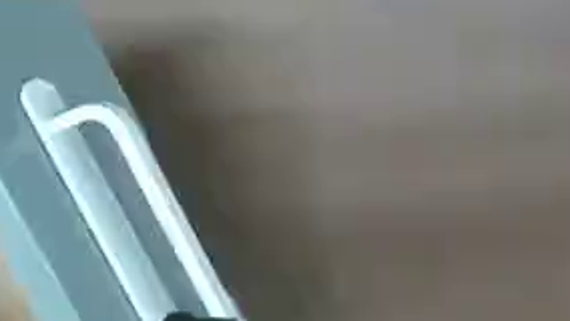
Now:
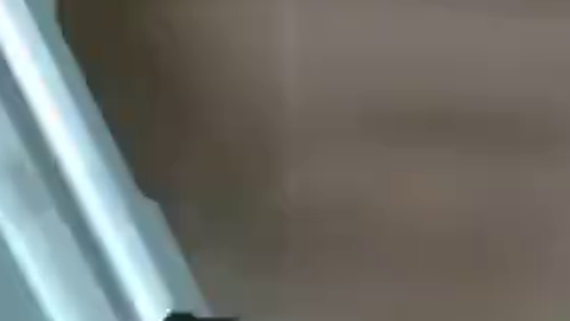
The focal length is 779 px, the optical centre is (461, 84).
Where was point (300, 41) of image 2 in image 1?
[334, 163]
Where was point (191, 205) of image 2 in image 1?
[253, 320]
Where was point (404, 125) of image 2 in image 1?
[429, 224]
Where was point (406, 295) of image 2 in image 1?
out of view
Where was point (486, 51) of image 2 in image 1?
[491, 151]
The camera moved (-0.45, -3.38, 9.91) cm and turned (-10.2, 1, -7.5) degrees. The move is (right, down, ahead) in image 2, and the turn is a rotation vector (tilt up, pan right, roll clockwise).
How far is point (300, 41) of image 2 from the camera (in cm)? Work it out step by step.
Match in image 1: (334, 163)
Lens distortion: small
Corrected for the turn = (334, 163) rotated by (10.2, -1, 7.5) degrees = (320, 6)
Shift in y = 6 - 41 = -35 px
Pixels from centre = 6 - 84 = -78 px
Depth = (focal length * move down - pixels from centre * move ahead) / shift = (779 * (-3.38) - (-78) * 9.91) / (-35) = (-2633.02 - (-772.98)) / (-35) = -1860.04 / (-35) = 53.1 cm
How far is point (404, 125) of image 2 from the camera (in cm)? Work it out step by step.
Match in image 1: (429, 224)
Lens distortion: small
Corrected for the turn = (429, 224) rotated by (10.2, -1, 7.5) degrees = (407, 78)
Shift in y = 78 - 125 = -47 px
Pixels from centre = 78 - 84 = -6 px
Depth = (focal length * move down - pixels from centre * move ahead) / shift = (779 * (-3.38) - (-6) * 9.91) / (-47) = (-2633.02 - (-59.46)) / (-47) = -2573.56 / (-47) = 54.8 cm
